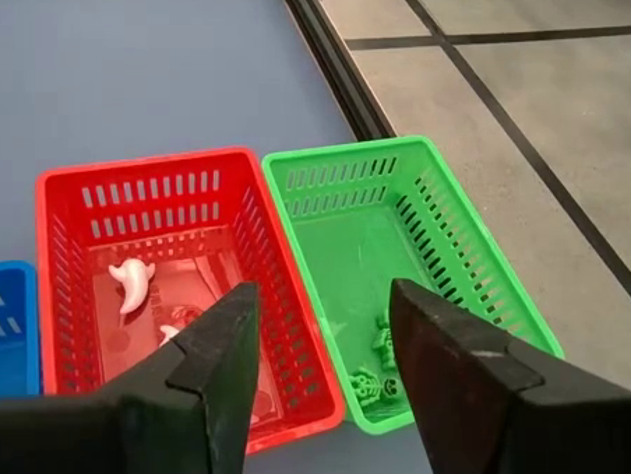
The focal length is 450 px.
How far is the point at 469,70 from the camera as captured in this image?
1.96 meters

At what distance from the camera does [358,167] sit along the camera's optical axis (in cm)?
28.7

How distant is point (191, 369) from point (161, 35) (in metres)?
0.39

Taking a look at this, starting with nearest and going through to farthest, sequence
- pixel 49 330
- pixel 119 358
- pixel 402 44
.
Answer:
1. pixel 49 330
2. pixel 119 358
3. pixel 402 44

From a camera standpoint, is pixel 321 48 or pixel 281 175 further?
pixel 321 48

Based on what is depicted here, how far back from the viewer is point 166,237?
0.894 feet

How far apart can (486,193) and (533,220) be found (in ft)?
0.56

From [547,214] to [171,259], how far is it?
5.149 ft

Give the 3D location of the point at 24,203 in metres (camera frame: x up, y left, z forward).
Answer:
(0.021, 0.181, 0.267)

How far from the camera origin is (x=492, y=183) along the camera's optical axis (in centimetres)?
160.0

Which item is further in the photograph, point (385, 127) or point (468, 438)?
point (385, 127)

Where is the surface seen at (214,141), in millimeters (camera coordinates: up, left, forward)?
(70, 75, 328)

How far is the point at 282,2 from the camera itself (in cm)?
44.8

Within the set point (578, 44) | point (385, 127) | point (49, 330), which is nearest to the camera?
point (49, 330)

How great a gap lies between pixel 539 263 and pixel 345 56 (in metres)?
1.27

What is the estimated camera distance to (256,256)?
25.4 centimetres

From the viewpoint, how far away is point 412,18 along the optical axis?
6.903 ft

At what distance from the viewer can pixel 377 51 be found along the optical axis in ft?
6.25

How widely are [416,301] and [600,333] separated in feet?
4.96

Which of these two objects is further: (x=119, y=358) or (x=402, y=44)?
(x=402, y=44)

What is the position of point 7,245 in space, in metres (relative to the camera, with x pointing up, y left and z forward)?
(-0.005, 0.180, 0.251)

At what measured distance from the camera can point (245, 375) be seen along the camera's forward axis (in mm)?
84

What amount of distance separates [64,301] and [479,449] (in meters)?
0.19
